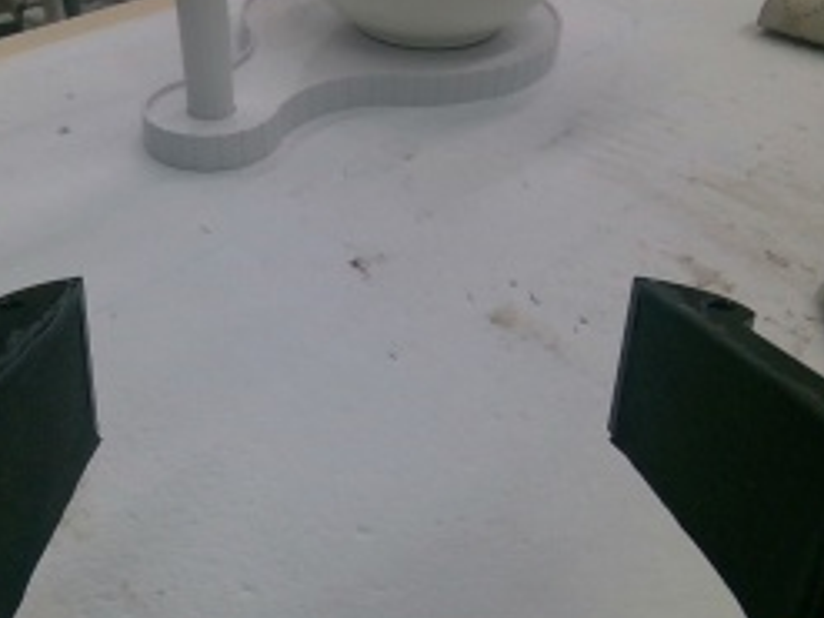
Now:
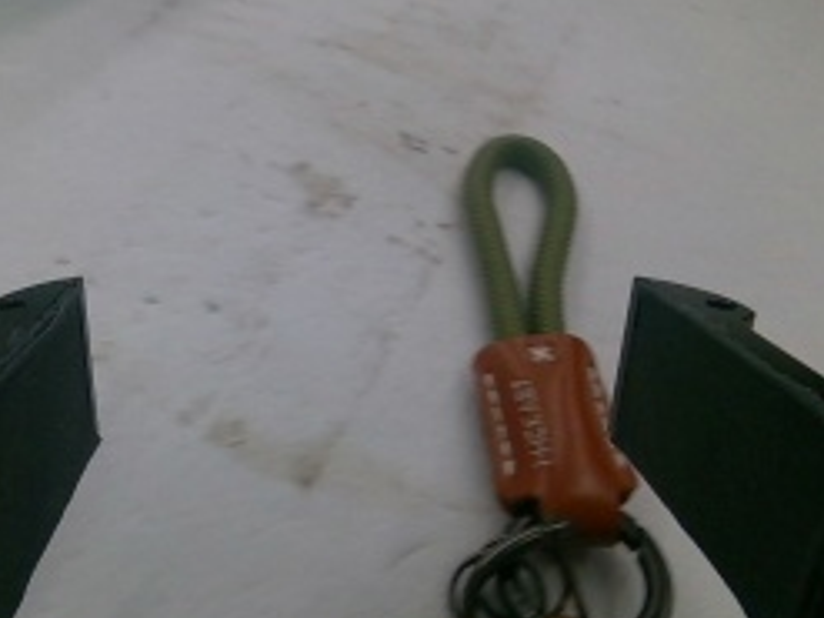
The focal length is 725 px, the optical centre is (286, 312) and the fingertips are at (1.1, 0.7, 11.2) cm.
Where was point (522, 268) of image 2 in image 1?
out of view
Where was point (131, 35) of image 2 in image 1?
[539, 149]
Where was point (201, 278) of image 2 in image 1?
[617, 314]
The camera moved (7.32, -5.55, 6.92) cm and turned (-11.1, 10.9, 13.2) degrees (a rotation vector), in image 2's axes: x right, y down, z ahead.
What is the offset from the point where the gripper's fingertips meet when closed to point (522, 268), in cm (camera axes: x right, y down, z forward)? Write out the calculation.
Same point in image 1: out of view, so can't triangulate
Depth by eye ≈ 16.8 cm
Right of the camera = (x - centre x) × depth / focal length = (522 - 286) × 16.8 / 725 = 5.5 cm
Down from the camera = (y - centre y) × depth / focal length = (268 - 312) × 16.8 / 725 = -1.0 cm
Offset = (right, down, depth) - fingertips = (5.5, -1.0, 16.8) - (1.1, 0.7, 11.2) = (4.4, -1.7, 5.6) cm
Between the fingers? no
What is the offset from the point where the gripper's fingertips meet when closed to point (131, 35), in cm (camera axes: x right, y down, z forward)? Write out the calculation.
Same point in image 1: (539, 149)
Lens distortion: small
With the camera's turn undone = (539, 149) rotated by (11.1, -10.9, -13.2) degrees = (345, -36)
Parallax in x = 345 - 131 = 214 px
Pixels from centre = 345 - 286 = 59 px
Depth = (focal length × move right - pixels from centre × move ahead) / parallax = (725 × 7.32 - 59 × 6.92) / 214 = (5307 - 408.28) / 214 = 4898.72 / 214 = 22.9 cm
Right of the camera = (x - centre x) × depth / focal length = (131 - 286) × 22.9 / 725 = -4.9 cm
Down from the camera = (y - centre y) × depth / focal length = (35 - 312) × 22.9 / 725 = -8.7 cm
Offset = (right, down, depth) - fingertips = (-4.9, -8.7, 22.9) - (1.1, 0.7, 11.2) = (-6.0, -9.4, 11.7) cm
Between the fingers? no
